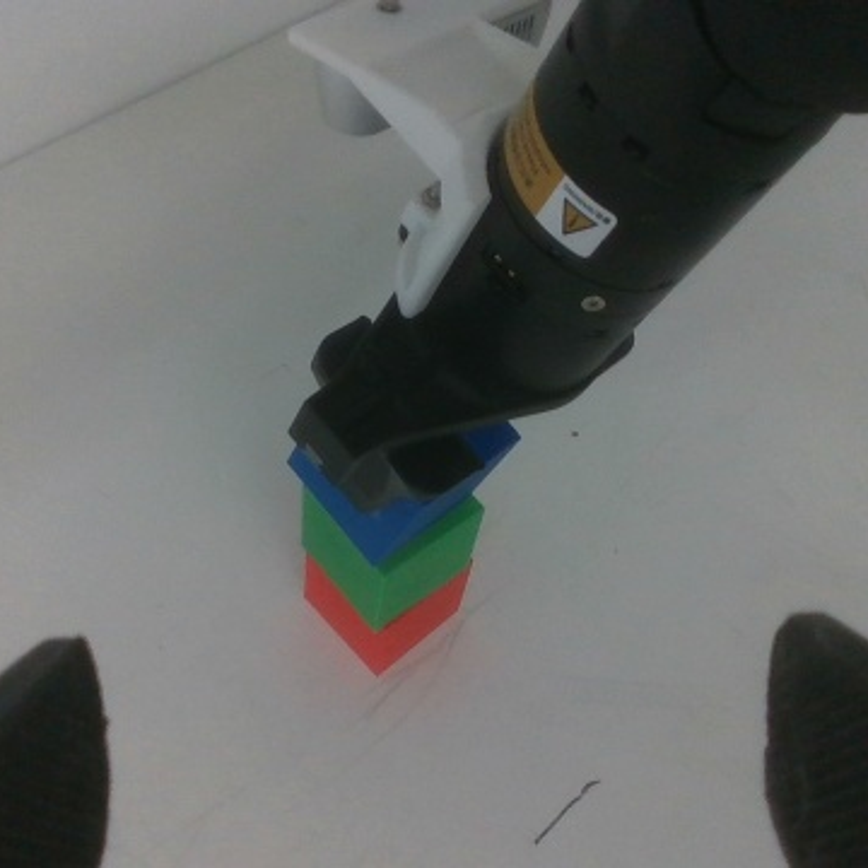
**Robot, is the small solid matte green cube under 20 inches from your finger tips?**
yep

